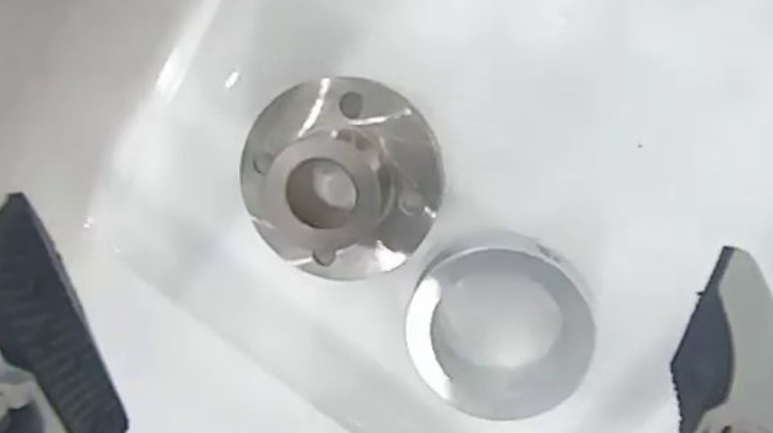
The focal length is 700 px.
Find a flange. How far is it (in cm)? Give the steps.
Pixel: (414, 174)
Edge pixels: (240, 178), (444, 178)
Apparent size = 444 - 240 = 204 px
True size ≈ 5.4 cm
Depth = focal length * true size / apparent size = 700 * 5.4 / 204 = 18.5 cm
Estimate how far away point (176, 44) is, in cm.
19.8
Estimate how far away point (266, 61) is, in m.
0.194
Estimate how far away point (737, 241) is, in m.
0.179
